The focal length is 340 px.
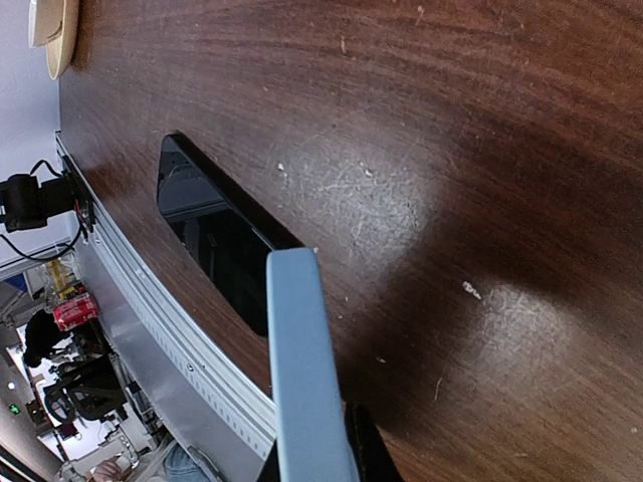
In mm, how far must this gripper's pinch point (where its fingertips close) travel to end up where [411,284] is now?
67

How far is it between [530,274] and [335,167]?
90 millimetres

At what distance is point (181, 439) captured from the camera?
596mm

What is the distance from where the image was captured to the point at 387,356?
159 millimetres

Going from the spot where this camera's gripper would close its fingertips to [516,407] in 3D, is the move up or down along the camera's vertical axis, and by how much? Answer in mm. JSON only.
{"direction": "down", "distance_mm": 19}

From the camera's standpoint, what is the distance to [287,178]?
16.3 centimetres

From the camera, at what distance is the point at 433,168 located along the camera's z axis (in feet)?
0.382

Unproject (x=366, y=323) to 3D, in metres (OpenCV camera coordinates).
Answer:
(0.019, 0.041, 0.161)

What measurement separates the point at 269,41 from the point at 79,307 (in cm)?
80.0

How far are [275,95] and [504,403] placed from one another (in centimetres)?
17.6

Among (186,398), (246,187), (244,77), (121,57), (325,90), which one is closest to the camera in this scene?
(325,90)

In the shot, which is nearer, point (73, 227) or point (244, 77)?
point (244, 77)

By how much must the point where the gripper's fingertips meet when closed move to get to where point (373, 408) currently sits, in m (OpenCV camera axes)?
(0.025, 0.042, 0.085)

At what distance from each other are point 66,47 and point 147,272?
342mm

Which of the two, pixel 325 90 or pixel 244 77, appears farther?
pixel 244 77

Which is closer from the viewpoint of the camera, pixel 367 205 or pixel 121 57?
pixel 367 205

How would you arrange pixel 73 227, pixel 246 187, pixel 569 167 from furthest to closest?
pixel 73 227 → pixel 246 187 → pixel 569 167

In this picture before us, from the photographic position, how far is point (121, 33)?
0.240m

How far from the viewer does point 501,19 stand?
0.272 ft

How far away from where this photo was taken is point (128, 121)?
0.268m

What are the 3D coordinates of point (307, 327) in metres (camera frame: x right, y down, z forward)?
(-0.003, 0.017, 0.063)

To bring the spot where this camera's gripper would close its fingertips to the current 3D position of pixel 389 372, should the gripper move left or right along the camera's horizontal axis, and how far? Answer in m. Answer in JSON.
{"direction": "right", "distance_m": 0.030}

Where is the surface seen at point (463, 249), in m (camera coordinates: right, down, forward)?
(0.051, 0.004, 0.119)

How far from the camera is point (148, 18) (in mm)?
203

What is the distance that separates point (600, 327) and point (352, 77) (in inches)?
5.25

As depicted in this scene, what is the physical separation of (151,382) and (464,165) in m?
0.653

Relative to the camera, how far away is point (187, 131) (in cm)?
20.7
